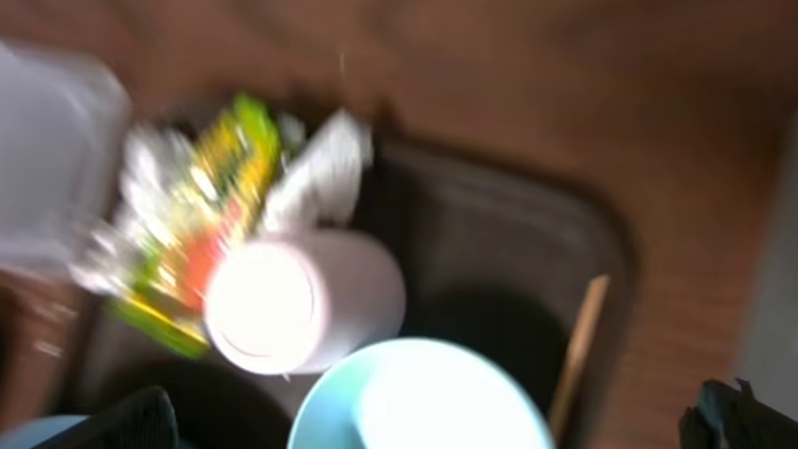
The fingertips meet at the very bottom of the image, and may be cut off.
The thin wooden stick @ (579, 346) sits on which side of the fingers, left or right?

From what I can see, right.

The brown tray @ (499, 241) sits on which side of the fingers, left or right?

From what I can see, right.

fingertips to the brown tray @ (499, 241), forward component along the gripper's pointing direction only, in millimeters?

Approximately 176 millimeters.

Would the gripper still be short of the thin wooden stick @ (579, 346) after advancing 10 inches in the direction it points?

No.

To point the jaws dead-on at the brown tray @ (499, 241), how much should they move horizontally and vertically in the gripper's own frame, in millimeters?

The in-plane displacement from the gripper axis to the brown tray @ (499, 241) amounts to 39 millimeters right and 44 millimeters down.

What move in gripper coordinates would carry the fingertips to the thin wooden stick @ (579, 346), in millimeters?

You'd move 74 millimeters right, 80 millimeters down and 136 millimeters forward.

